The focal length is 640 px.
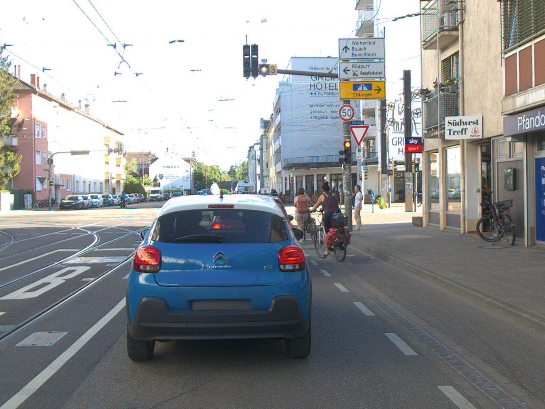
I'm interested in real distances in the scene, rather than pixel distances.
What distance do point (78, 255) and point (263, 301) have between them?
1149 centimetres

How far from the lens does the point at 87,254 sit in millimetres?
15856

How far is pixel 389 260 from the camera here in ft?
47.1

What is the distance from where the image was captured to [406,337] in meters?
7.06

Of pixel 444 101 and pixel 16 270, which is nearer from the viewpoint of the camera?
pixel 16 270

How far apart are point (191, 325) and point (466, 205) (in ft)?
49.0

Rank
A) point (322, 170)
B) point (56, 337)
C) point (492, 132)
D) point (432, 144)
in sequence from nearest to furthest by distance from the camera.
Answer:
point (56, 337) < point (492, 132) < point (432, 144) < point (322, 170)

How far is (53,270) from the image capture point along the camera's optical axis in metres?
12.9

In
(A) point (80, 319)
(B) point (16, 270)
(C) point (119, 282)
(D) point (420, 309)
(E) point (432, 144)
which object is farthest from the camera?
(E) point (432, 144)

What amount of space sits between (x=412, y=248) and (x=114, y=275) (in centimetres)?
718

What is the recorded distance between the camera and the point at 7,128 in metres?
61.0

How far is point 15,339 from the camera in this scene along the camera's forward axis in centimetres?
694

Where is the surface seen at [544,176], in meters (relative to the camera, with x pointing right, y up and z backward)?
(6.09, 0.60, -14.22)

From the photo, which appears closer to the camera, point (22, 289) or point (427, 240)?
point (22, 289)

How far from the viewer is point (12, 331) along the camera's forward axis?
289 inches

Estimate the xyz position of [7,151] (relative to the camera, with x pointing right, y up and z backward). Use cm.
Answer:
(-2555, 487, -6273)

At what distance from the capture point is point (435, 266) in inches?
466

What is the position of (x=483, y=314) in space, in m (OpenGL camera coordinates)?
(2.63, -1.30, -7.95)

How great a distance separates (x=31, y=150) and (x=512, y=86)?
2489 inches

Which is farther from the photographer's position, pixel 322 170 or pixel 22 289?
pixel 322 170

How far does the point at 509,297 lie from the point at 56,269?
8.75 meters

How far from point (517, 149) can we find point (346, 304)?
28.7 feet

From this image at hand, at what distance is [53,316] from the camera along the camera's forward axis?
821 centimetres
